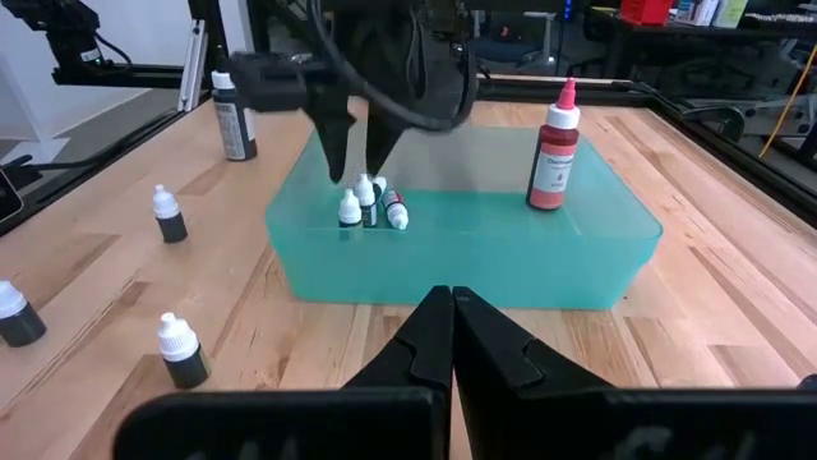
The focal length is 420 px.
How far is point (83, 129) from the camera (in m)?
2.624
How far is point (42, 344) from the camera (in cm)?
25.4
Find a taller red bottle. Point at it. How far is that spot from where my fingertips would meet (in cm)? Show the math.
Where the fingertips would meet: at (453, 301), depth ≈ 10.9 cm
Taller red bottle: at (554, 146), depth ≈ 36.4 cm
Ahead = object depth - fingertip depth = 36.4 - 10.9 = 25.5 cm
Right of the fingertips ≈ 11.4 cm
Down from the fingertips ≈ -9.3 cm
Total distance = sqrt(ahead^2 + right^2 + down^2) = sqrt(25.5^2 + 11.4^2 + (-9.3)^2) = 29.4 cm
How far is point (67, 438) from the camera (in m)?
0.207
